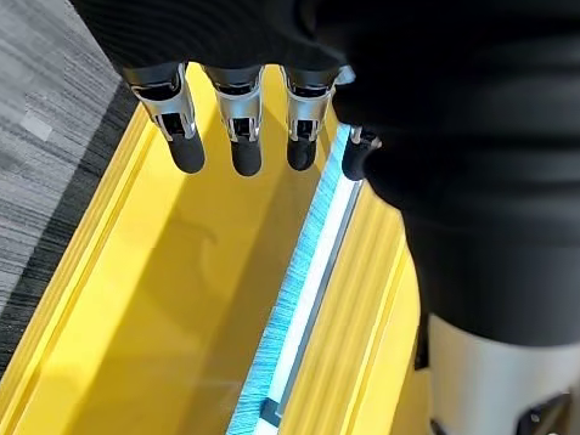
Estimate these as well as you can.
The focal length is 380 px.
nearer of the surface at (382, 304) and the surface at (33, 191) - the surface at (382, 304)
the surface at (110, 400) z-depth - 46.9 cm
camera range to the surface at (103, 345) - 45.4 cm
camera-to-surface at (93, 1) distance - 7.7 cm
